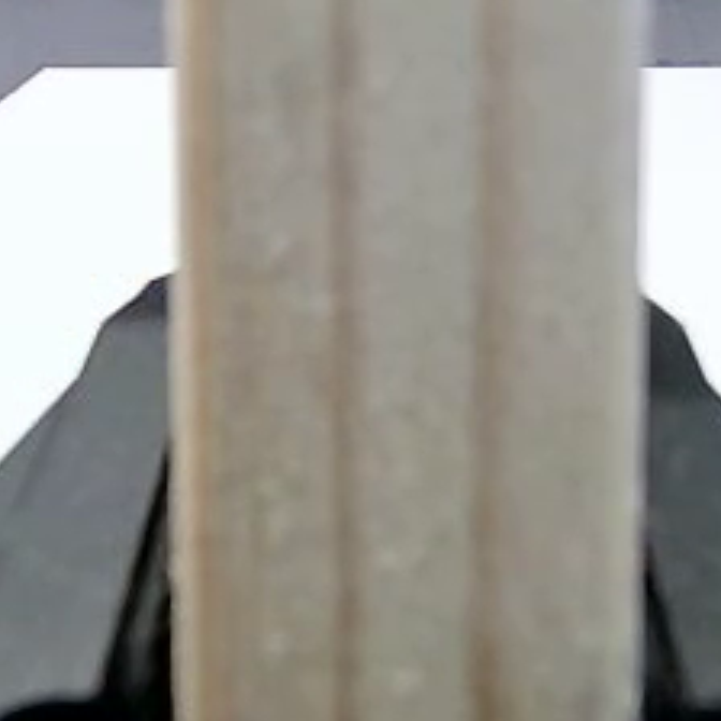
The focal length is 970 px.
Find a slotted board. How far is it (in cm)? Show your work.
Location: (410, 255)
Endpoints: (178, 222), (635, 222)
Apparent span = 635 − 178 = 457 px
Actual span ≈ 2.4 cm
Distance from the camera = focal length × actual span / apparent span = 970 × 2.4 / 457 = 5.1 cm
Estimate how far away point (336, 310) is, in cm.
5.2
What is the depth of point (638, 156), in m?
0.052
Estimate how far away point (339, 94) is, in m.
0.051
